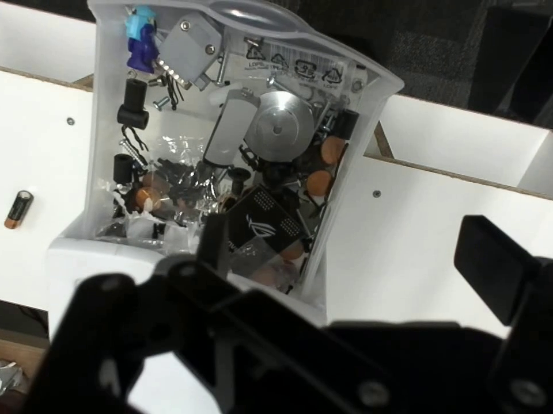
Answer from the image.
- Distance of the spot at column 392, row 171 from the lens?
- 15.5 inches
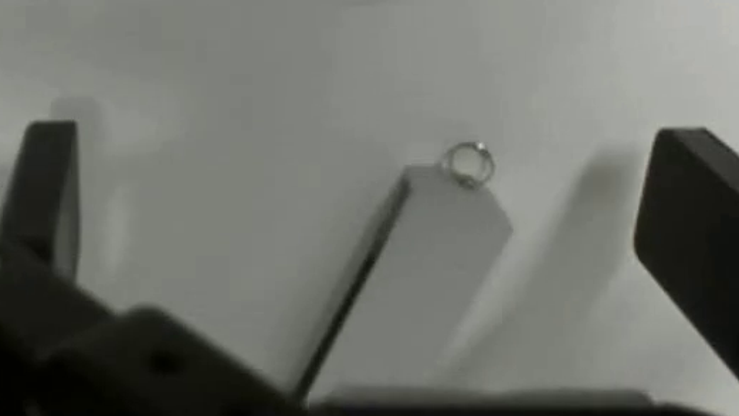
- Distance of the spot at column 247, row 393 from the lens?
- 3.5 inches
